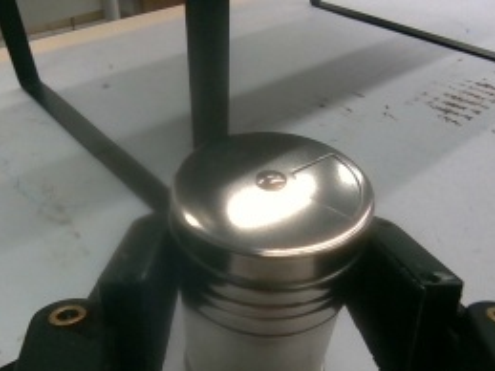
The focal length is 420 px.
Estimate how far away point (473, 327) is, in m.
0.065
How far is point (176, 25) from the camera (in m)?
0.384
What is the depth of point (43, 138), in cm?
24.4
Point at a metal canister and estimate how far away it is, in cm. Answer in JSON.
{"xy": [274, 199], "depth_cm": 6.8}
